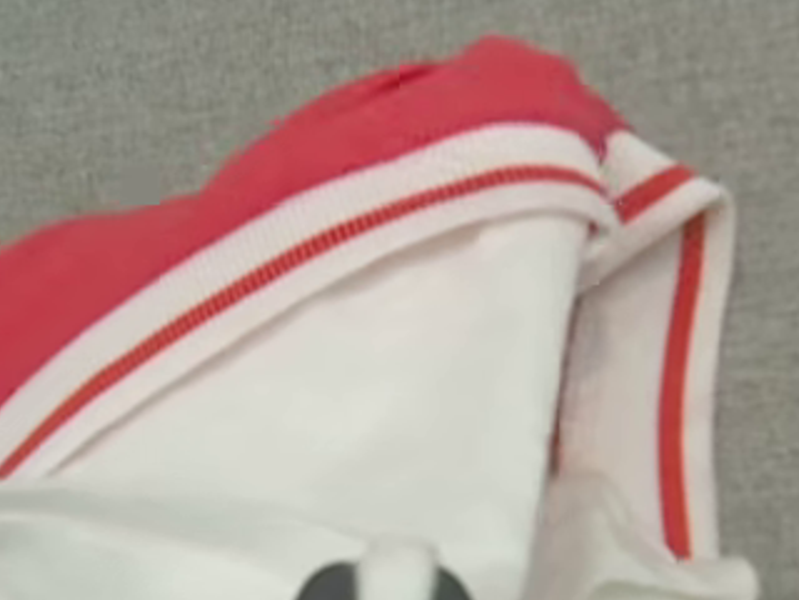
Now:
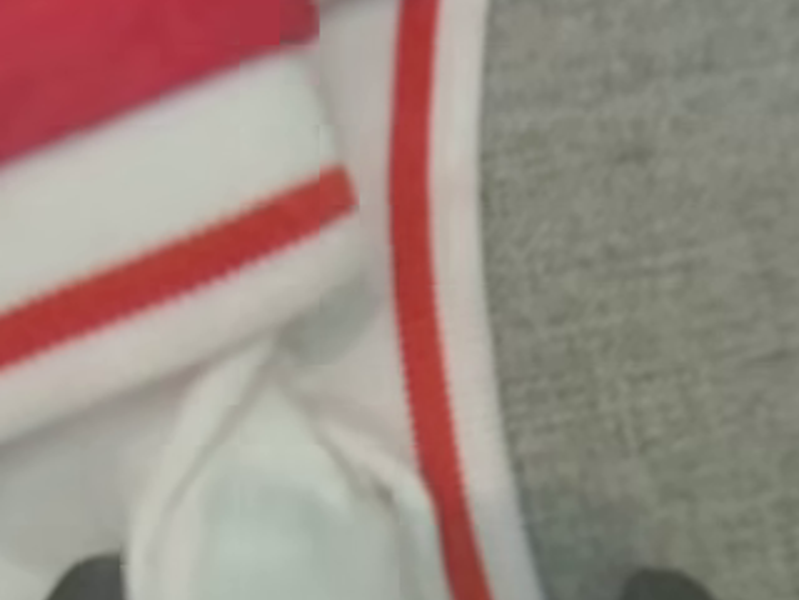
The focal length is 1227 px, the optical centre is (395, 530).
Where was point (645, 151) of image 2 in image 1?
out of view
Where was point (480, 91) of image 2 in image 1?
[719, 357]
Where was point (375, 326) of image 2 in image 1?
[645, 484]
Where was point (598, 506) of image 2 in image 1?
[778, 599]
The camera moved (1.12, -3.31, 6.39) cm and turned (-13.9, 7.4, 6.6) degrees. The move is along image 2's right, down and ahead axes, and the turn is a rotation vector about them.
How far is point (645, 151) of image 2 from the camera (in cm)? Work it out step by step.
In image 1: out of view, so can't triangulate
Depth: about 10.2 cm
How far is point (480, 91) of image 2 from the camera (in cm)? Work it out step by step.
In image 1: (719, 357)
Lens distortion: small
With the camera's turn undone = (719, 357) rotated by (13.9, -7.4, -6.6) degrees = (530, 15)
Shift in y = 15 - 91 = -76 px
Pixels from centre = 15 - 530 = -515 px
Depth = (focal length * move down - pixels from centre * move ahead) / shift = (1227 * (-3.31) - (-515) * 6.39) / (-76) = (-4061.37 - (-3290.85)) / (-76) = -770.52 / (-76) = 10.1 cm
